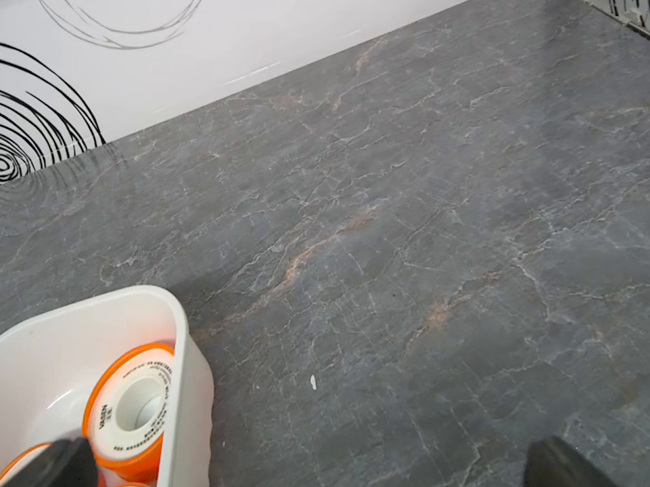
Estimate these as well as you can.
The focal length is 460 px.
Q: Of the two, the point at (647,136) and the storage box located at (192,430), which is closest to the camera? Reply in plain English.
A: Pretty sure it's the storage box located at (192,430).
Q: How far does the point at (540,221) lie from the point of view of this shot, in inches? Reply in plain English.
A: About 12 in.
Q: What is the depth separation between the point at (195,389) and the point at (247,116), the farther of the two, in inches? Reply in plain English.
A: 10 in behind.
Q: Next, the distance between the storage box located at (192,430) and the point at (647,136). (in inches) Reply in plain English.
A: It comes to 14 in.
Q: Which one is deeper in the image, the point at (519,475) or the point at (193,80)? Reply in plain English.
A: That's the point at (193,80).
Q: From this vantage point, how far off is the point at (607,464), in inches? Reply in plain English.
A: Estimated at 9 in.
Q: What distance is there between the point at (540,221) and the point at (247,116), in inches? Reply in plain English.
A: Straight line: 13 in.
